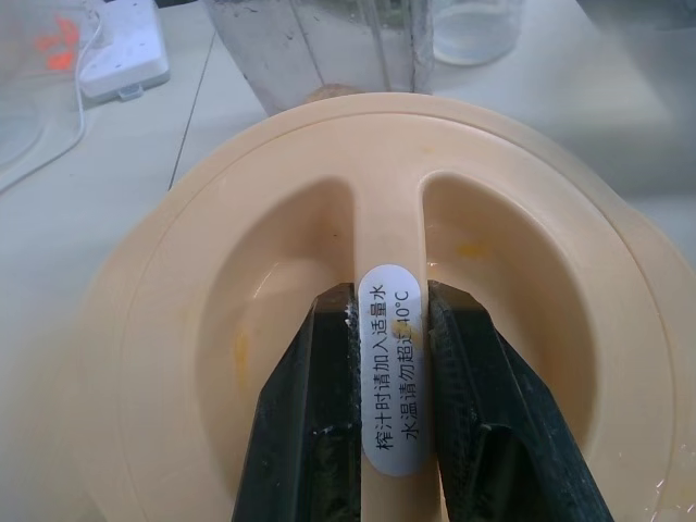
What distance separates pixel (72, 363) from the camera, in inches? Tell me briefly. The distance between the lens and pixel (72, 363) is 3.8 inches.
Which is nearer in depth, pixel (507, 67) or pixel (199, 249)? Tell me briefly. Weighing pixel (507, 67) against pixel (199, 249) for camera distance, the nearer is pixel (199, 249).
Need depth of pixel (654, 421) from the camera. Answer in inches. Tell me briefly. Pixel (654, 421) sits 3.3 inches from the camera.
Pixel (91, 154) vs pixel (151, 337): is the first one farther from the camera? Return a boolean. True
Quick one: depth of pixel (632, 456), in inches? Tell me briefly. From the lens, pixel (632, 456) is about 3.2 inches away.
Pixel (151, 337) to pixel (199, 249), how far, in inches? Tell me briefly. Pixel (151, 337) and pixel (199, 249) sit about 0.9 inches from each other.
